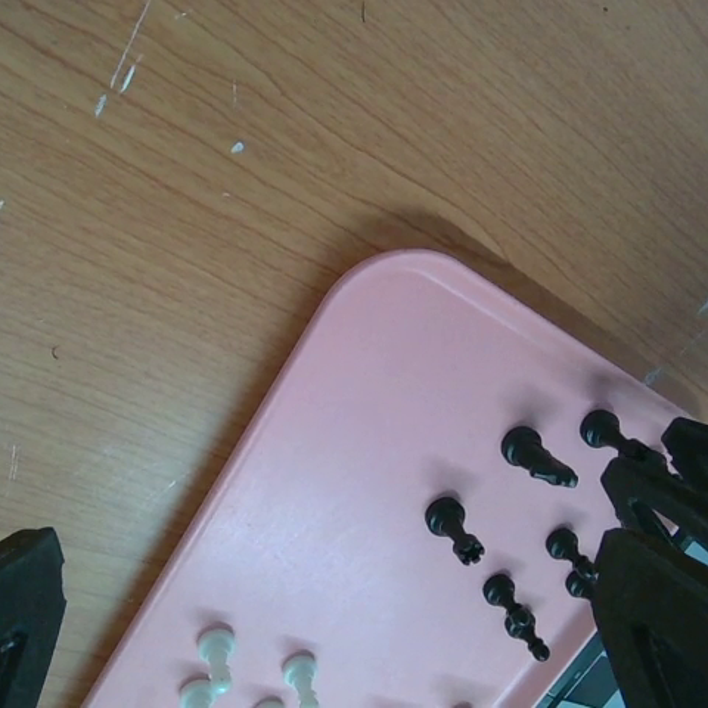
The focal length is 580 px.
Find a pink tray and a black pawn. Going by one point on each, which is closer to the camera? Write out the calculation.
Pink tray: at (309, 552), depth ≈ 24.0 cm
Black pawn: at (499, 589), depth ≈ 27.2 cm
Depths: 24.0 < 27.2
Answer: pink tray
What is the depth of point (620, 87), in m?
0.20
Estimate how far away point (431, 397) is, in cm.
22.8
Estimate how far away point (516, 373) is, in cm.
23.5
